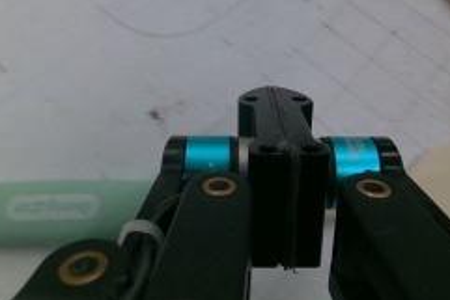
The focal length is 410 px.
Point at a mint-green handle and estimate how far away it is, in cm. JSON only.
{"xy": [55, 211], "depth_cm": 11.5}
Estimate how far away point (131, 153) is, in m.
0.13
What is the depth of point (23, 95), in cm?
13.7
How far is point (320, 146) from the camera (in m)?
0.07
